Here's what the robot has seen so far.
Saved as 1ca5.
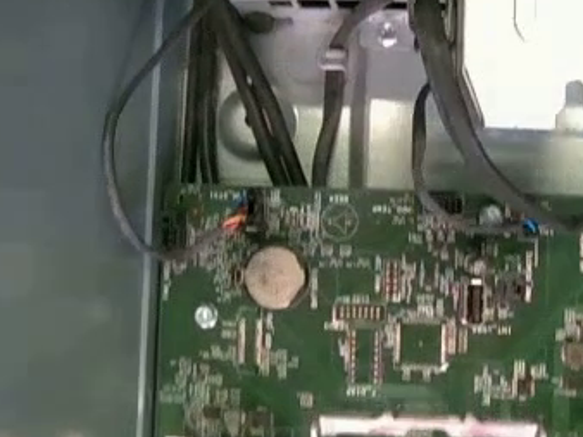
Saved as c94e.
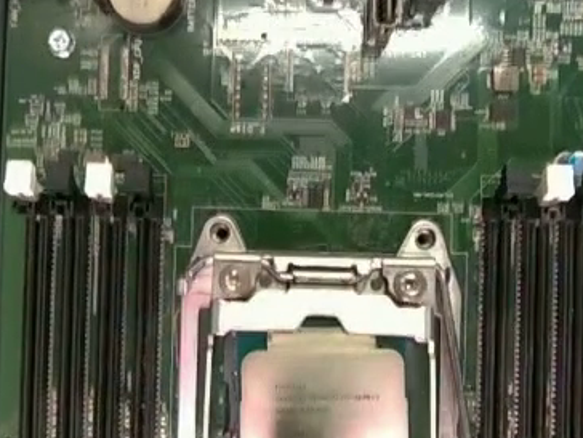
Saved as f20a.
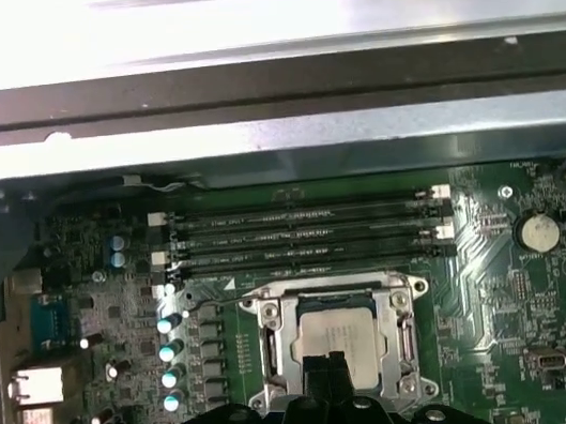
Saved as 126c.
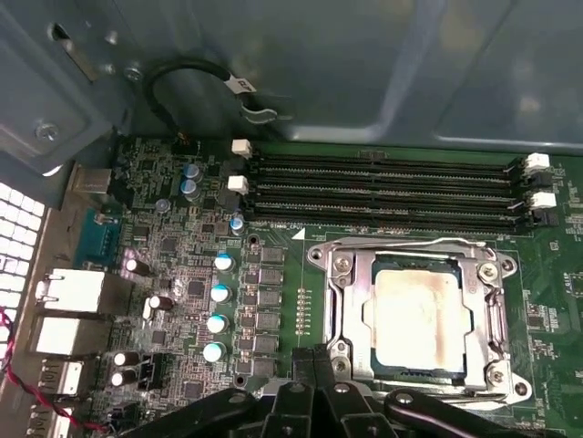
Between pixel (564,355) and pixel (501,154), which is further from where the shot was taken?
pixel (501,154)
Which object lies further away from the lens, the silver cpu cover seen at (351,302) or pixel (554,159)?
pixel (554,159)
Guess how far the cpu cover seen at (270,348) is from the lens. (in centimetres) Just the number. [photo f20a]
22.9
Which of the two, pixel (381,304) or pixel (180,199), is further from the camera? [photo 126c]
pixel (180,199)
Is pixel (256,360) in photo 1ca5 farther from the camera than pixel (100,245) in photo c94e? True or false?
True.
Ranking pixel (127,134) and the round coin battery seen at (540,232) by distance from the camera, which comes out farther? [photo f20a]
round coin battery seen at (540,232)
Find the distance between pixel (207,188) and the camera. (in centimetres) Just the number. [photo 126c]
19.2
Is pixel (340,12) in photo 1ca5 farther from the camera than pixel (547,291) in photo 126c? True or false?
True.
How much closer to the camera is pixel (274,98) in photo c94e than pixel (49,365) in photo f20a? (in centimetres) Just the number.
3.7
